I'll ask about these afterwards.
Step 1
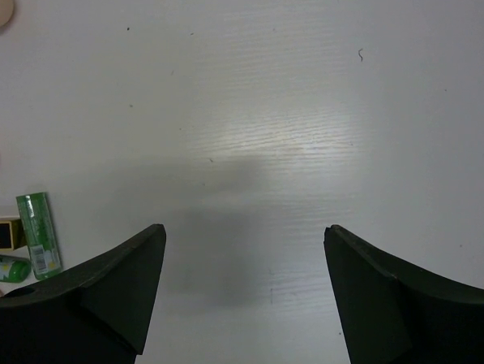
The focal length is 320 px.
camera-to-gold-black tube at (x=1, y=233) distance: 0.24 meters.
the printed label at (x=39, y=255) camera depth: 0.24 meters.
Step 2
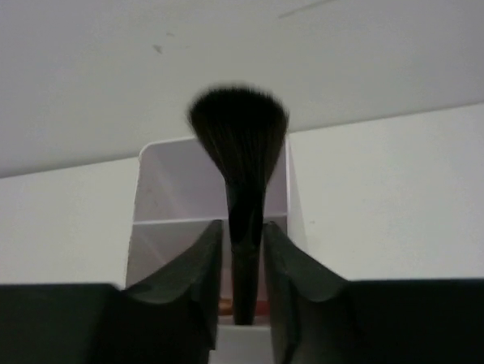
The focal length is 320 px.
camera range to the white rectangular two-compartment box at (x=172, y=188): 0.22 meters.
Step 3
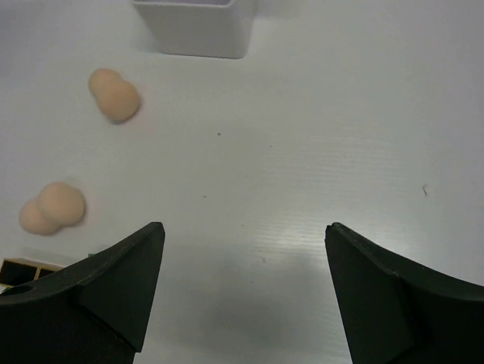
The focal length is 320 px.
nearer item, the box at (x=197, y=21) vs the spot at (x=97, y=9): The box at (x=197, y=21).
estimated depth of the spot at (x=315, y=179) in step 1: 0.26 meters.
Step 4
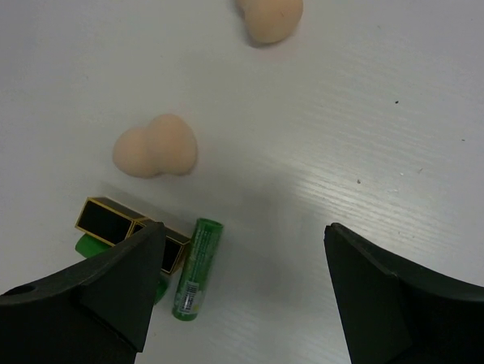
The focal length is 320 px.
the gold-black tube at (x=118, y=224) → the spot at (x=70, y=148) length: 0.08 meters.
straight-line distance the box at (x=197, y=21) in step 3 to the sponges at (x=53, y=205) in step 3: 0.20 meters.
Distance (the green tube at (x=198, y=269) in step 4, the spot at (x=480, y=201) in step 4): 0.19 meters.
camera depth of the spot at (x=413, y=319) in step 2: 0.03 meters.
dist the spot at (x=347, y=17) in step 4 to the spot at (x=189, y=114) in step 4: 0.13 meters.
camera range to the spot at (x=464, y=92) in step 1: 0.25 meters.
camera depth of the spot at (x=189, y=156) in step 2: 0.21 meters.
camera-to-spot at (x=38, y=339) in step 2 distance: 0.03 meters.
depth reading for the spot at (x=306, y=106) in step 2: 0.37 meters.
